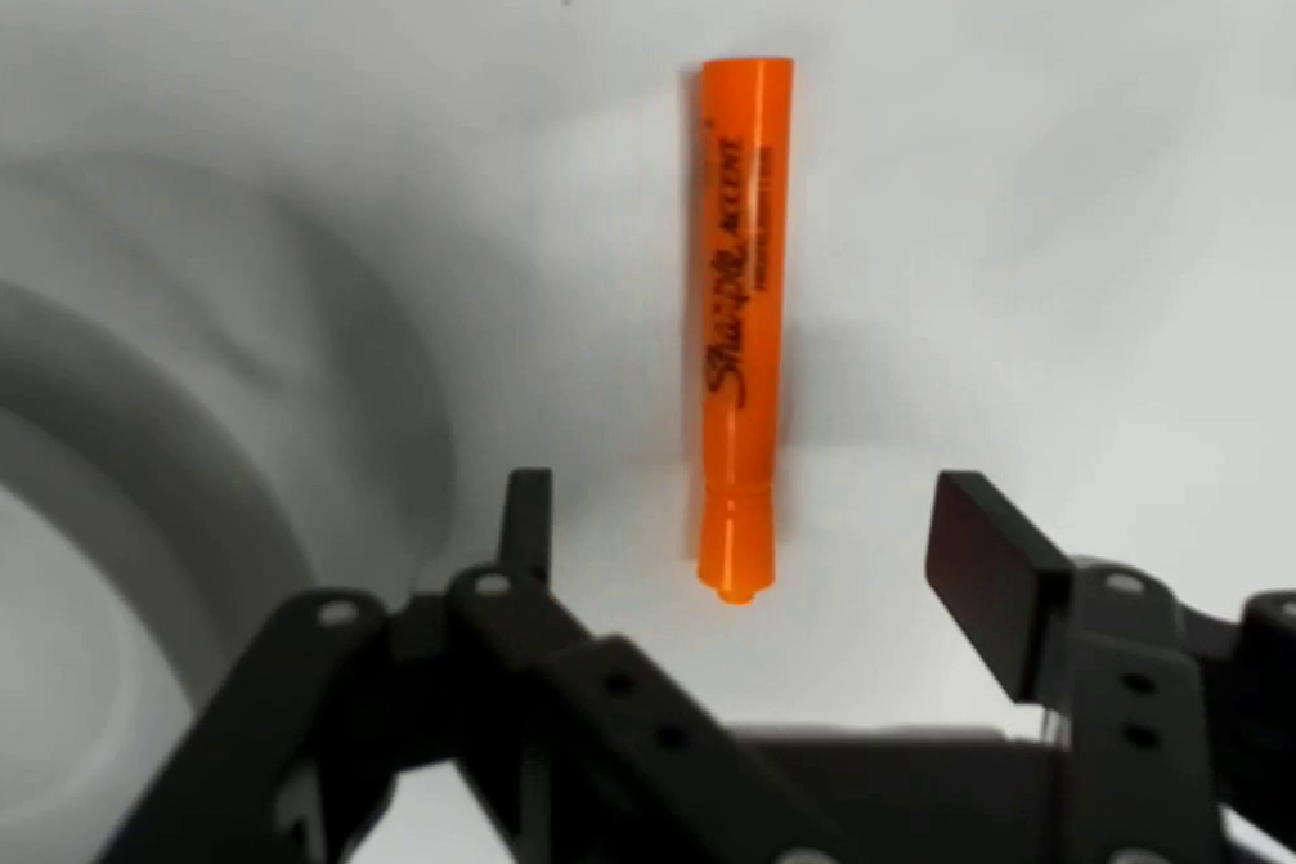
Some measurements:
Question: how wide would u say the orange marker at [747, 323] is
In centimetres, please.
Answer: around 1.7 cm

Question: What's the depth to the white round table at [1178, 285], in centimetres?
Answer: around 21.9 cm

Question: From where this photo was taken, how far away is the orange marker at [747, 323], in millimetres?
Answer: around 198 mm

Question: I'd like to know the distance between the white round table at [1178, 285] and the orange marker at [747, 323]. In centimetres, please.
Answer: around 10.7 cm

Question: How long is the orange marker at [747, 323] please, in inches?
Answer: around 4.7 in

